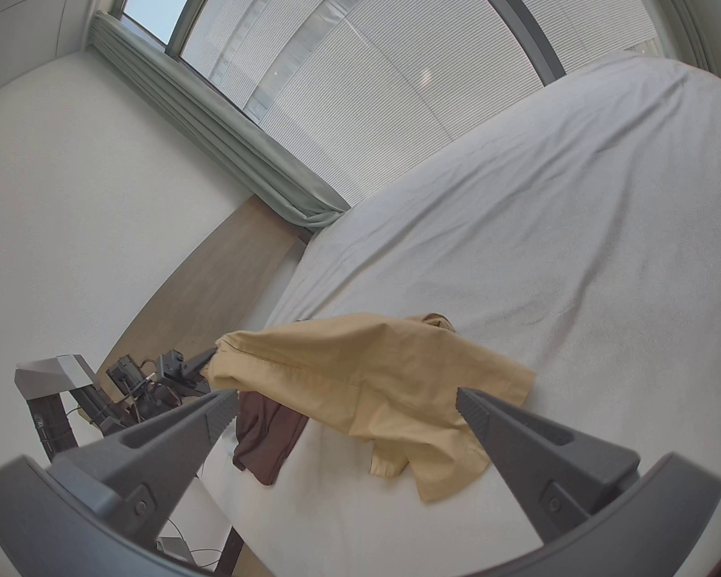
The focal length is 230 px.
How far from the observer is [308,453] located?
0.397m

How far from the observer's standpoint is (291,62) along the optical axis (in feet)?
2.906

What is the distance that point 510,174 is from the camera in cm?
48.6

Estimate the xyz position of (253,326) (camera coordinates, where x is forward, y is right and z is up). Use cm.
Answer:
(110.4, -53.3, -19.7)

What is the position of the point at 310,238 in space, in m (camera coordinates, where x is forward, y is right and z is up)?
(1.528, -0.336, 0.332)

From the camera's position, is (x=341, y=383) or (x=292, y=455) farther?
(x=292, y=455)

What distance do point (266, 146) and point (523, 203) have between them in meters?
1.262

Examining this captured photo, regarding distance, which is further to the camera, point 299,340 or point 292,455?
point 292,455

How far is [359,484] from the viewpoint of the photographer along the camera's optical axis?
0.963 ft

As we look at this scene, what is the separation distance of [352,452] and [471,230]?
0.488 metres

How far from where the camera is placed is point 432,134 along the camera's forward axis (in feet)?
3.455

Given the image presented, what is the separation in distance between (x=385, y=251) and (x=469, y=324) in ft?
1.286

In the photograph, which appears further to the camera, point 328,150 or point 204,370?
point 328,150

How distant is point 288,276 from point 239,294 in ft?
1.162

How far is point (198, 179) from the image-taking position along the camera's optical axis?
1101mm

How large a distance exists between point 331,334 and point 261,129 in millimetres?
1349

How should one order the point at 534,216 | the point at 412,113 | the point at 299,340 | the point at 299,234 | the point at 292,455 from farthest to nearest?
the point at 299,234 > the point at 412,113 > the point at 292,455 > the point at 534,216 > the point at 299,340

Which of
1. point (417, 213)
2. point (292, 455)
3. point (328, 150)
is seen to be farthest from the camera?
point (328, 150)

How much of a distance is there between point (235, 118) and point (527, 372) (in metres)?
1.547

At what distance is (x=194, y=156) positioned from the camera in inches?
43.58

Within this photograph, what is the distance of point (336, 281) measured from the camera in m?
0.803

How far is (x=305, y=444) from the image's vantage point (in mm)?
419

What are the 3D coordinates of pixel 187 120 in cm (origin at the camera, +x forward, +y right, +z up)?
(97.1, -102.3, 98.6)
